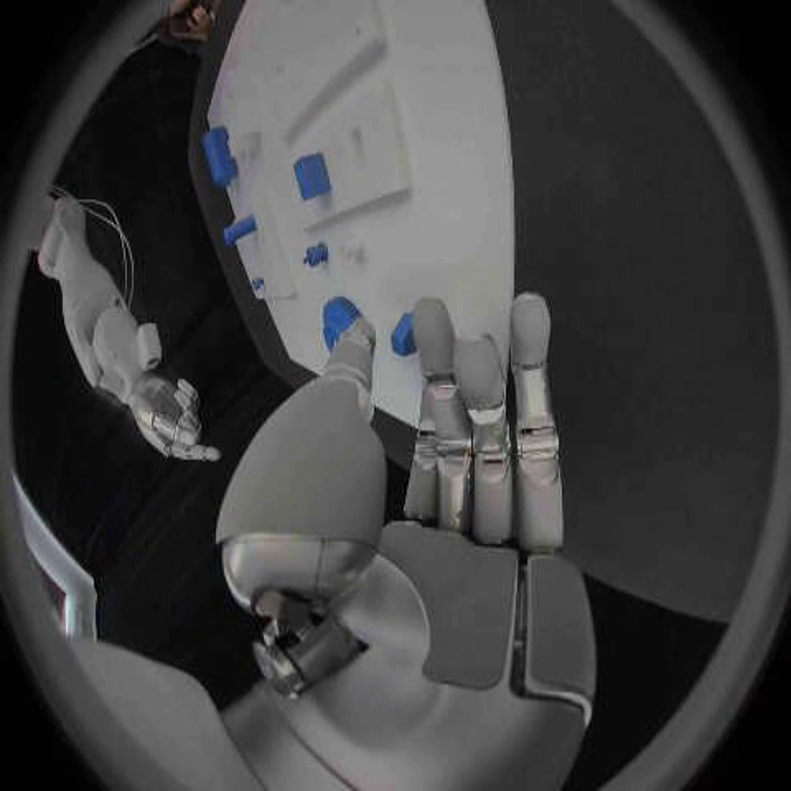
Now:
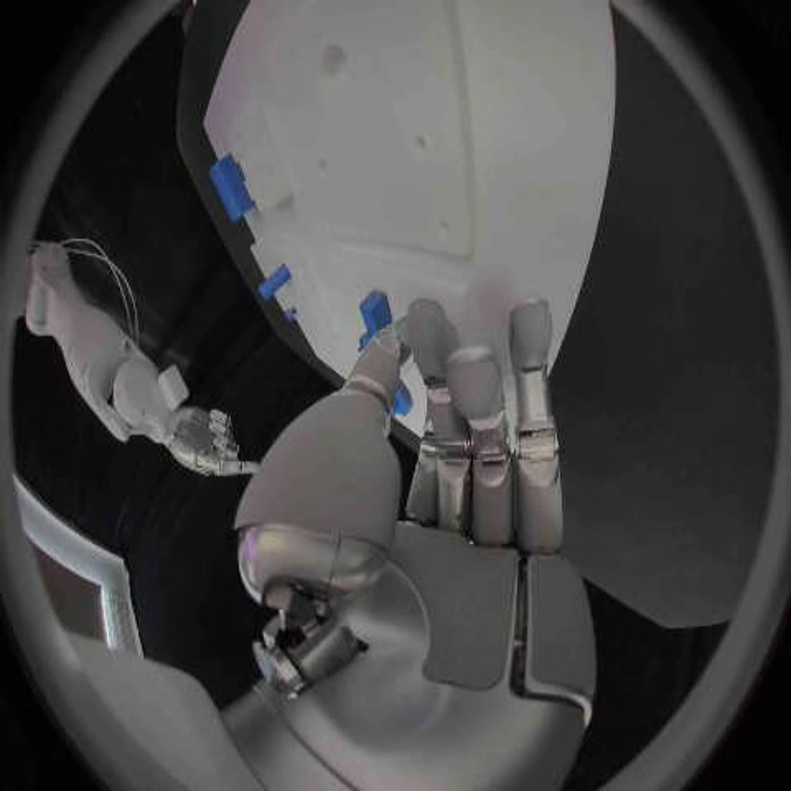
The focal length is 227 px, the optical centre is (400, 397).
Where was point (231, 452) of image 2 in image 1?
[191, 426]
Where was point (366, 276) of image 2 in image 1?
hidden
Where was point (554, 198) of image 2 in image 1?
out of view
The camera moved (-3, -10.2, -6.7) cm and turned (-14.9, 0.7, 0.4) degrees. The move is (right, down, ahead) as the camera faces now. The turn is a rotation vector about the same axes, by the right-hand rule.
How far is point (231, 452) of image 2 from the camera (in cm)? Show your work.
Same point in image 1: (191, 426)
Lens distortion: too large to triangulate
Estimated depth ≈ 31.5 cm
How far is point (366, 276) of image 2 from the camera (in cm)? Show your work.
Same point in image 1: hidden, so can't triangulate
Estimated depth ≈ 15.7 cm
